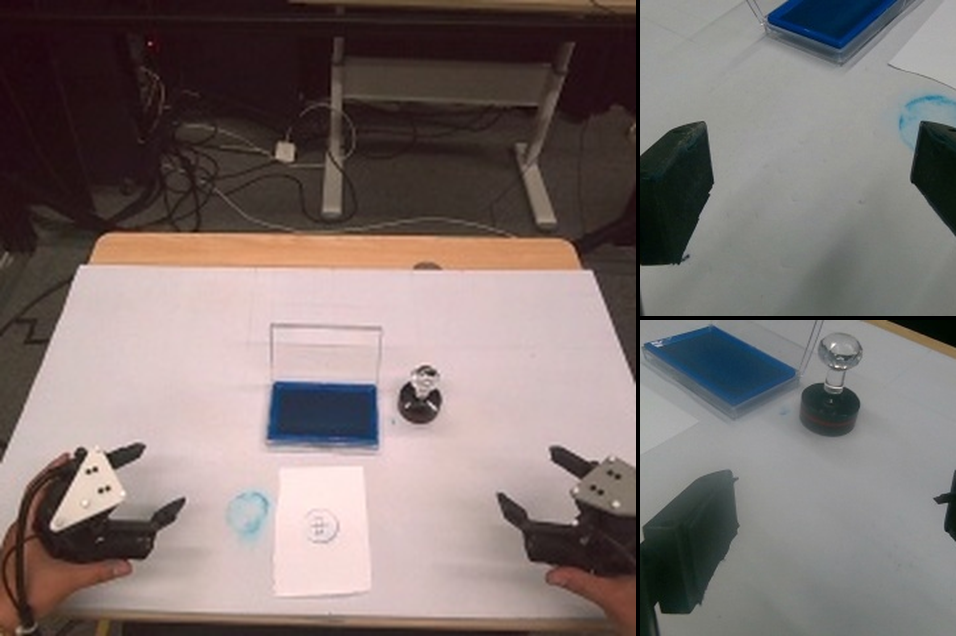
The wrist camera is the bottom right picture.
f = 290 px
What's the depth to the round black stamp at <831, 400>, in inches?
9.6 inches
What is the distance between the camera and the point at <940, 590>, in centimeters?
16.8 centimeters
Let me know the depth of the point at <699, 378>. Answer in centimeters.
26.6 centimeters
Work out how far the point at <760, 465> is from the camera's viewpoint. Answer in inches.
8.8 inches
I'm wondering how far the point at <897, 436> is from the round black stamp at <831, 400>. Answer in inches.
2.8 inches
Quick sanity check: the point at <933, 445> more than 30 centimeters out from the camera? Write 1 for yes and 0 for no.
0
